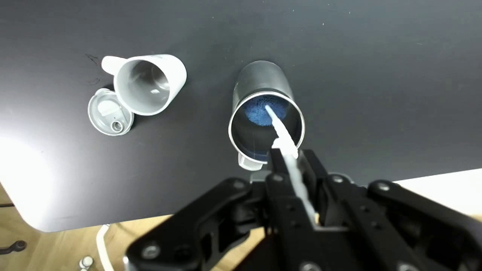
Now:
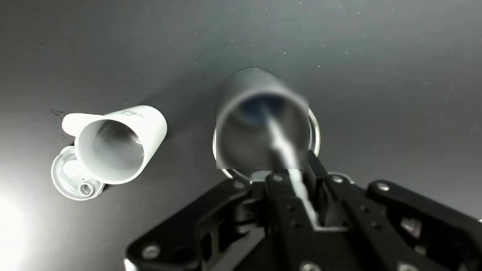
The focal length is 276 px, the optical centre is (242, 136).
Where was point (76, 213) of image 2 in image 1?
[106, 147]
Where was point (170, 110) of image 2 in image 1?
[190, 59]
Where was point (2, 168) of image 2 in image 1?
[46, 104]
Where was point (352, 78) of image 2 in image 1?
[353, 37]
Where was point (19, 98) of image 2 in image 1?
[60, 43]
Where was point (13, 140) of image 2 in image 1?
[55, 81]
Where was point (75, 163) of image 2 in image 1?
[107, 103]
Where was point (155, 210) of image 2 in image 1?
[173, 149]
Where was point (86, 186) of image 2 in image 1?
[116, 123]
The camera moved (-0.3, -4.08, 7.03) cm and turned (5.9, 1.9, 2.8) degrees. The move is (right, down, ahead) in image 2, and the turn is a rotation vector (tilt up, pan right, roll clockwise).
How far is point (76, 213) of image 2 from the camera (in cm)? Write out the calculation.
Same point in image 1: (106, 147)
Lens distortion: small
Without the rotation = (106, 147) rotated by (-5.9, -1.9, -2.8) degrees = (94, 183)
Shift in y = 183 - 213 = -30 px
Pixels from centre = 183 - 136 = 47 px
Depth = (focal length × move down - pixels from centre × move ahead) / shift = (276 × (-4.08) - 47 × 7.03) / (-30) = (-1126.08 - 330.41) / (-30) = -1456.49 / (-30) = 48.5 cm
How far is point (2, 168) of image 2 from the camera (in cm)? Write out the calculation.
Same point in image 1: (46, 104)
Lens distortion: small
Without the rotation = (46, 104) rotated by (-5.9, -1.9, -2.8) degrees = (32, 142)
Shift in x = 32 - 2 = 30 px
Pixels from centre = 32 - 242 = -210 px
Depth = (focal length × move right - pixels from centre × move ahead) / shift = (276 × (-0.3) - (-210) × 7.03) / 30 = (-82.8 - (-1476.3)) / 30 = 1393.5 / 30 = 46.5 cm
